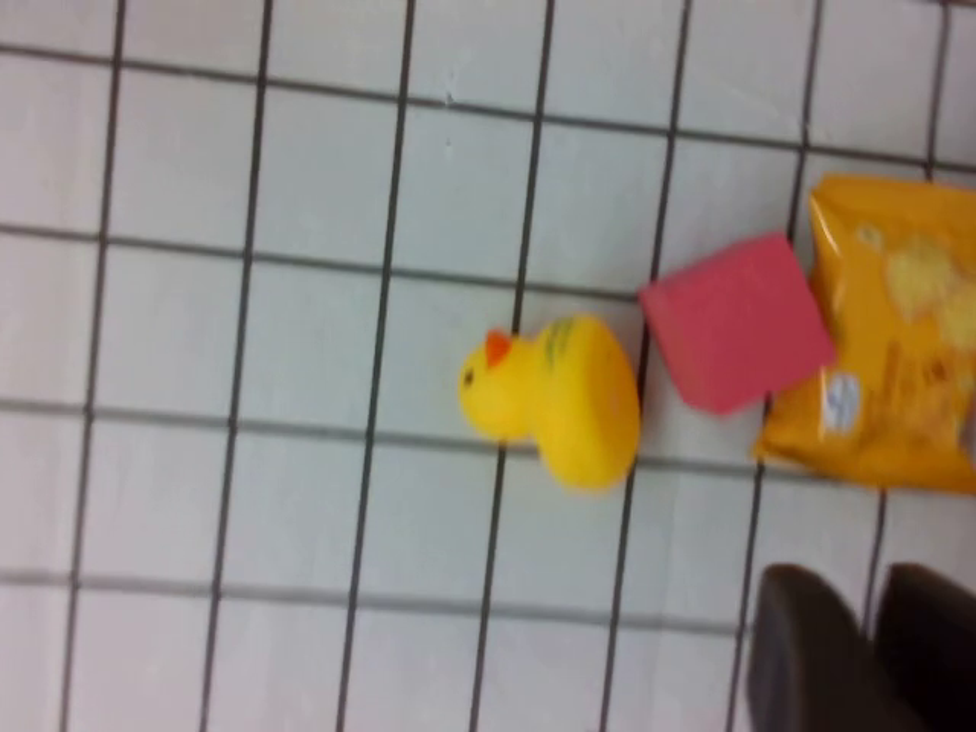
Operator: how far between the pink block at (737,327) and the orange snack bag at (882,418)
[cm] Format: JSON
Robot: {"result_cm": 5.2}
Operator: Does the little yellow rubber duck fit in 2.6 centimetres of space side to side? Format: JSON
Robot: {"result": false}
Operator: The pink block less wide than 2 centimetres? Format: JSON
Robot: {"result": false}
Operator: Tell me the distance from the viewpoint to the little yellow rubber duck. [cm] Format: JSON
Robot: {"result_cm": 23.6}
